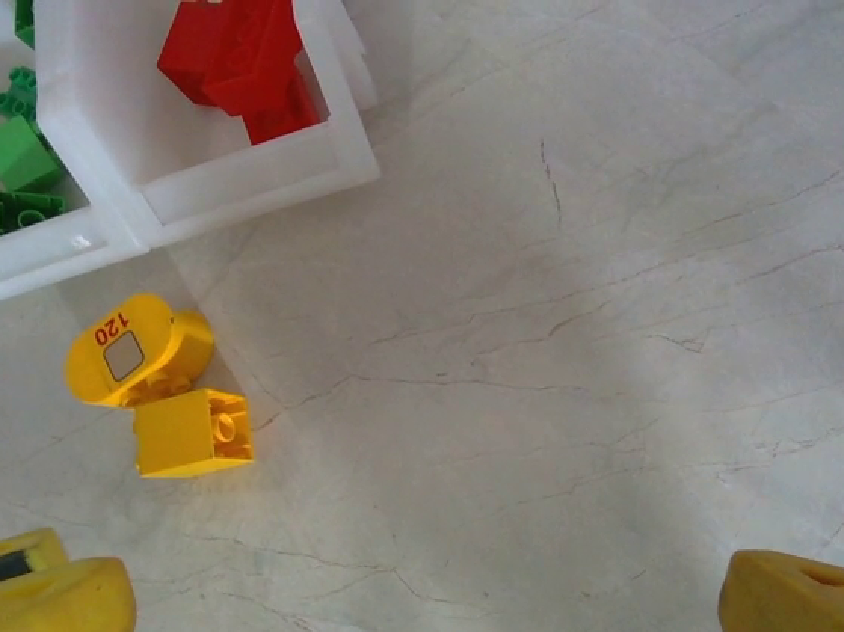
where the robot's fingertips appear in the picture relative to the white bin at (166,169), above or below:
below
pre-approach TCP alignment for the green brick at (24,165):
left: 8.4 inches / up: 1.2 inches
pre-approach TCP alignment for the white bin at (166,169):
left: 4.7 inches / up: 1.3 inches
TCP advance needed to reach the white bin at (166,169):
8.7 inches
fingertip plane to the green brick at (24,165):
10.3 inches
